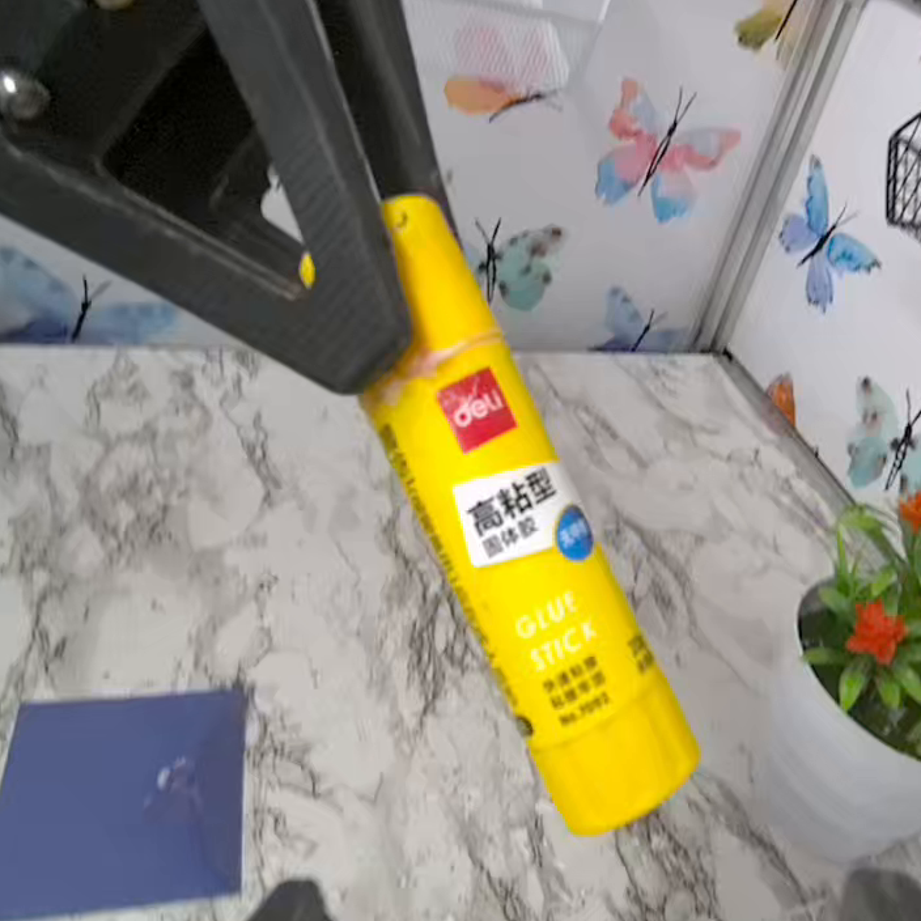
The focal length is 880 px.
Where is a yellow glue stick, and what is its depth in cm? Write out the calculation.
Pixel: (453, 412)
Edges: (413, 329), (645, 814)
Size in pixels = √((645 − 413)² + (814 − 329)²) = 538 px
Actual size ≈ 6.8 cm
Depth = focal length × actual size ÷ size in pixels = 880 × 6.8 ÷ 538 = 11.1 cm
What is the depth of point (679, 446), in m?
0.814
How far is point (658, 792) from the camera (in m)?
0.118
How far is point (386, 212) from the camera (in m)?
0.119
